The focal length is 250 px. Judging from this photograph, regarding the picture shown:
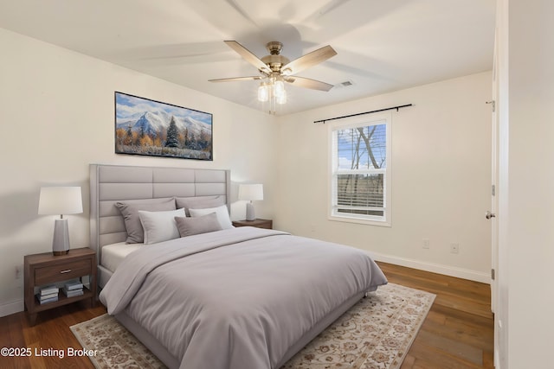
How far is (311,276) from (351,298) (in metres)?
0.78

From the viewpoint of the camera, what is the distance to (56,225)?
2391 millimetres

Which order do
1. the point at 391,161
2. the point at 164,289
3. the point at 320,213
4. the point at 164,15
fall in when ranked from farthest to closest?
the point at 320,213 > the point at 391,161 > the point at 164,15 > the point at 164,289

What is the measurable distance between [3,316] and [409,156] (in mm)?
4911

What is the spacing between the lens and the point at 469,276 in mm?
3229

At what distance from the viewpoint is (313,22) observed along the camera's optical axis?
219cm

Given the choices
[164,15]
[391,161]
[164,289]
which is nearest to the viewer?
[164,289]

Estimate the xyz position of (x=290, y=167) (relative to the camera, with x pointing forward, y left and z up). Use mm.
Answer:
(5051, -267, 344)

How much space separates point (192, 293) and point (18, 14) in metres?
2.70

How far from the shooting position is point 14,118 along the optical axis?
7.82 ft

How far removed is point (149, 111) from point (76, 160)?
40.6 inches

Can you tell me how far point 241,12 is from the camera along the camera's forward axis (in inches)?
81.3

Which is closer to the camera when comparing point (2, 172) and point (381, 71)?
point (2, 172)

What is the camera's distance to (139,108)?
3236 millimetres

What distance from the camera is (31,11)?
2076 mm

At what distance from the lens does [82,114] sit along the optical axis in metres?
2.79

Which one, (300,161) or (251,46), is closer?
(251,46)

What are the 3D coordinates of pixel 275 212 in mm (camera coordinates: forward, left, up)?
(5215, 27, -568)

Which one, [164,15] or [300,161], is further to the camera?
[300,161]

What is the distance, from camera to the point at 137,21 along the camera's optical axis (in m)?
2.20

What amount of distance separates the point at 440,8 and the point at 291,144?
3.25 m

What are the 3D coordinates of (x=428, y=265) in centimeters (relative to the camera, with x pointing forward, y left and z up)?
(355, -211, -114)

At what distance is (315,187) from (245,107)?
1941 mm
